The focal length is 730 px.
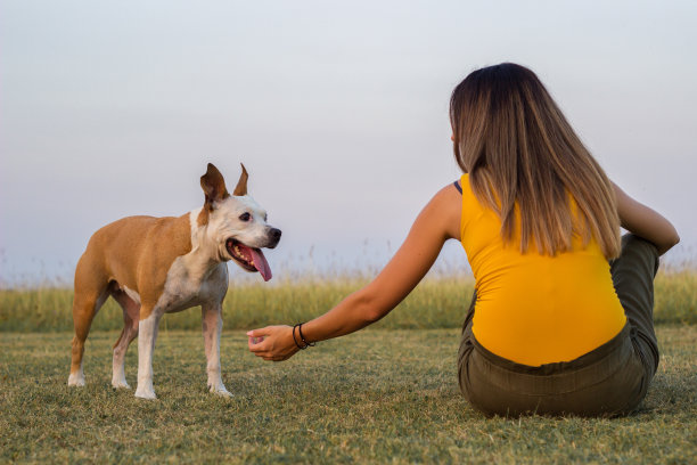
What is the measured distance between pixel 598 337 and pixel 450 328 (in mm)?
8302

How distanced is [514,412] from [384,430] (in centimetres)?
59

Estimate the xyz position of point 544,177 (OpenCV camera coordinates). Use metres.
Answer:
(0.79, -0.22, 2.94)

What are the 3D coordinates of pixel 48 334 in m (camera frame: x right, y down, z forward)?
(-4.77, 1.62, 11.66)

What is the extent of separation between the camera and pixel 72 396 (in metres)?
4.59

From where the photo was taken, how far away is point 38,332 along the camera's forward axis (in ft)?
40.7

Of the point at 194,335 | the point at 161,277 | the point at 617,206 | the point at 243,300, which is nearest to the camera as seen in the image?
the point at 617,206

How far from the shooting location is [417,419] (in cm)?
357

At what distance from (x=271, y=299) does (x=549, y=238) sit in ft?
33.5

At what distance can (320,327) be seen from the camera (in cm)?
329

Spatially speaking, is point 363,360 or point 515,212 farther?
point 363,360

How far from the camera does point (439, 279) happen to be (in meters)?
13.5

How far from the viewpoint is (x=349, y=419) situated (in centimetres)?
360

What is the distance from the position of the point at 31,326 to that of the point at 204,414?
9.99 metres

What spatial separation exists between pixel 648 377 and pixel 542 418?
0.55 m

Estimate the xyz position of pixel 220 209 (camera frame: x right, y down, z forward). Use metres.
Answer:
(-0.83, -0.15, 4.78)

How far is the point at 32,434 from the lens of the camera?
137 inches

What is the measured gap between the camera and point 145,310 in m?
4.85

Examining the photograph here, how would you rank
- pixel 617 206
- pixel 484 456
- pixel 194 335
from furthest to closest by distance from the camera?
pixel 194 335, pixel 617 206, pixel 484 456

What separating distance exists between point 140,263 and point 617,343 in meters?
3.15

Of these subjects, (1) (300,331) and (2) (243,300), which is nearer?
(1) (300,331)

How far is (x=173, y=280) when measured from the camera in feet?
15.8

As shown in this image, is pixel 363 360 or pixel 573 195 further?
pixel 363 360
